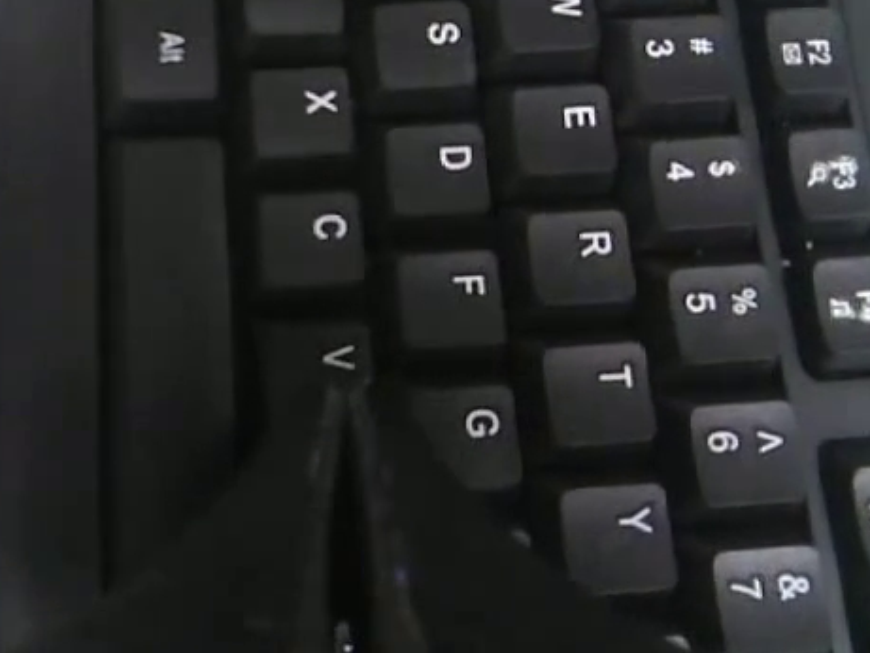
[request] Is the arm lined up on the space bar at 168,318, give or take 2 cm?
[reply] No.
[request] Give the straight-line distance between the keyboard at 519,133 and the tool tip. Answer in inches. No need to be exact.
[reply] About 2 in.
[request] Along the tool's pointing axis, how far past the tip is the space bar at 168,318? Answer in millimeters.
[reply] About 16 mm.
